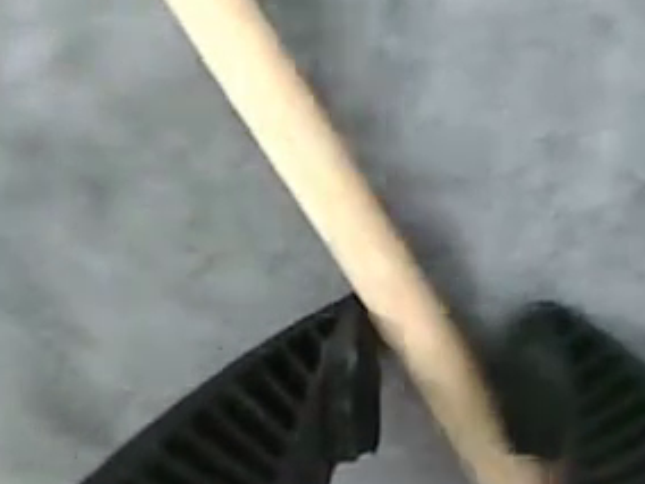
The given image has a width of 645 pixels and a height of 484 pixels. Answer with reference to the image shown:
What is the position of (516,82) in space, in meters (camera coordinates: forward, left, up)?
(0.126, -0.024, 0.020)

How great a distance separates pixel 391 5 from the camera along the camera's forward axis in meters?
0.126

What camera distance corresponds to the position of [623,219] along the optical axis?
130 millimetres

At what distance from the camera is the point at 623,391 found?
110 millimetres

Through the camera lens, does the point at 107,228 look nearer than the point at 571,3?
No

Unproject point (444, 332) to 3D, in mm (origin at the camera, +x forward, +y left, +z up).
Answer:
(138, -16, -12)

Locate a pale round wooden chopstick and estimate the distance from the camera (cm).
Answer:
(239,32), 12.7 cm

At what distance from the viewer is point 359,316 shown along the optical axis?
134mm

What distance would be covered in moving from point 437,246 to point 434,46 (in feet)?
0.092

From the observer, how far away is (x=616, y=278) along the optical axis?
13.4 cm

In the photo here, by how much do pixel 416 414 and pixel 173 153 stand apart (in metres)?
0.049

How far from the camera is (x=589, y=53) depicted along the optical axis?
0.399 feet

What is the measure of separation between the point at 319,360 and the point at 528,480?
3.9 centimetres

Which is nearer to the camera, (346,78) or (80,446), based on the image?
(346,78)

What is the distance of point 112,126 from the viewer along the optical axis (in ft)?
0.461

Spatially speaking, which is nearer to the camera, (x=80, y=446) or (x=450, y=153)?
(x=450, y=153)

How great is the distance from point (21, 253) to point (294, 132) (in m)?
0.047

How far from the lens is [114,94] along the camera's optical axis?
13.8cm
